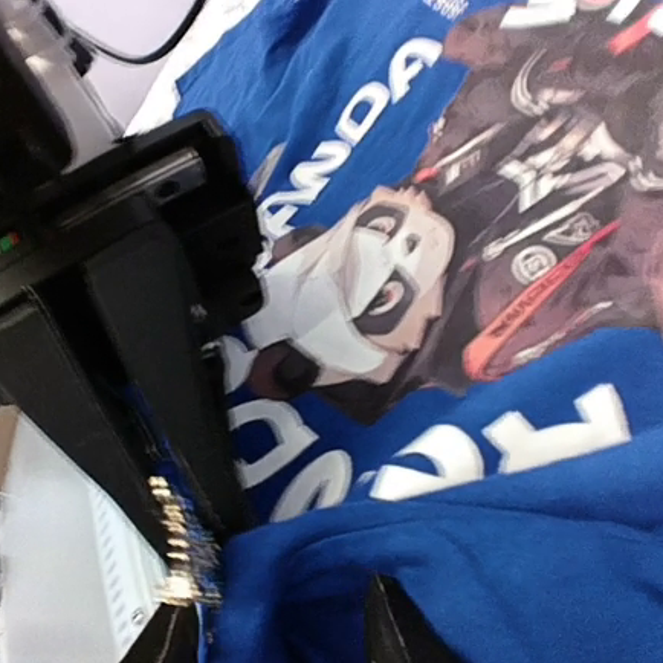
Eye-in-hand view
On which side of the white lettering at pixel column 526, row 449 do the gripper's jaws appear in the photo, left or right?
left
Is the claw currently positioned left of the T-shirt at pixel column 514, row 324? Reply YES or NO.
YES
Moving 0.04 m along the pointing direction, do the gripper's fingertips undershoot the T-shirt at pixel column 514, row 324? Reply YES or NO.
YES
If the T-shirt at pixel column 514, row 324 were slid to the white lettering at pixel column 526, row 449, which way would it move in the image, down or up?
down
